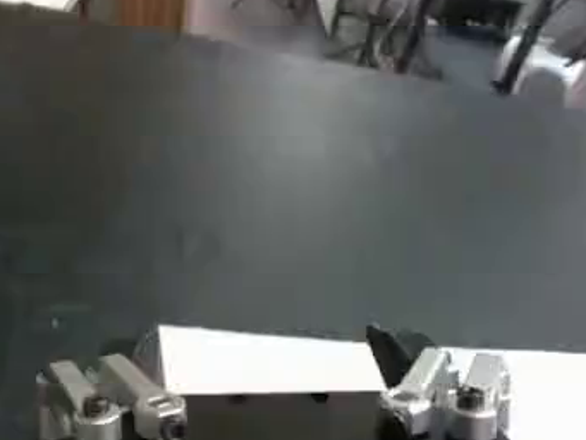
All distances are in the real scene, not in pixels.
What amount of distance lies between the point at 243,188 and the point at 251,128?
0.267 ft

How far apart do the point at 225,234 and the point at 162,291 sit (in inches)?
2.39

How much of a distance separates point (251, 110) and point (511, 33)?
402.2 cm

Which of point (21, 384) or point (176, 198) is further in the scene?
point (176, 198)

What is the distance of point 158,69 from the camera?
47.6 centimetres

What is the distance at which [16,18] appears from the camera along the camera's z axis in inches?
19.41

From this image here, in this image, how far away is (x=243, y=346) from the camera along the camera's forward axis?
246 mm

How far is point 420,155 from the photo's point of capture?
0.459m

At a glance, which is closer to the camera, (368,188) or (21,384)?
(21,384)

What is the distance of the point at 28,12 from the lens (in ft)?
1.671

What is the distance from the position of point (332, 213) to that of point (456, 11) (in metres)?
4.303

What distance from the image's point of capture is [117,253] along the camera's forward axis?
0.962 ft

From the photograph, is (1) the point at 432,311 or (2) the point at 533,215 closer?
(1) the point at 432,311

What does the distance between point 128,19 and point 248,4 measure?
8.687 ft

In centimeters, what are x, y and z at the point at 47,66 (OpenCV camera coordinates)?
(-19.8, -12.4, 43.7)

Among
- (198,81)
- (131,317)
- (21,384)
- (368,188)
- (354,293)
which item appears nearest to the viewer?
(21,384)

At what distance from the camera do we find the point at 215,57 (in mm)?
522

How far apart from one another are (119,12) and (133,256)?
90.6 cm

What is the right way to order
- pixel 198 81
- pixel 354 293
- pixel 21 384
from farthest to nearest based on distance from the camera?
pixel 198 81 > pixel 354 293 > pixel 21 384

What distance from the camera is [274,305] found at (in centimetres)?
29.2

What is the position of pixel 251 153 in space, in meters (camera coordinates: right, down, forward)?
(-0.030, -0.047, 0.403)

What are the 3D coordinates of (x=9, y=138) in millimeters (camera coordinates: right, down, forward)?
(-183, -53, 349)

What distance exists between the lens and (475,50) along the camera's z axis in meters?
3.782
